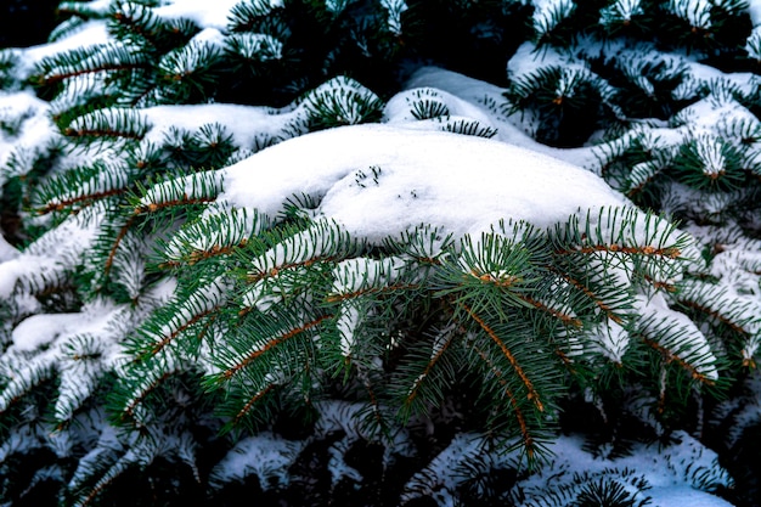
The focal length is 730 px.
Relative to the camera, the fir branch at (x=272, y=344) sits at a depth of 648 millimeters.
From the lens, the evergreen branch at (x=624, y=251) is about 590 millimeters away.
